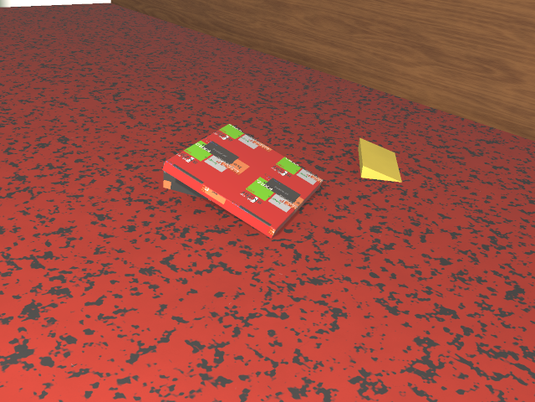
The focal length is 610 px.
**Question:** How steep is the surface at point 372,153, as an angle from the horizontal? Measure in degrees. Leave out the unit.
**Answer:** 18

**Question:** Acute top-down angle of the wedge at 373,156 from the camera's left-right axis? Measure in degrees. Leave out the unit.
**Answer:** 84

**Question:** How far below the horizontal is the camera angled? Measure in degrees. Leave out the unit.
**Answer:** 26

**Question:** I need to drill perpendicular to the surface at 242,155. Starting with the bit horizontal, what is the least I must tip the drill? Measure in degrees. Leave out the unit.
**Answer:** 71

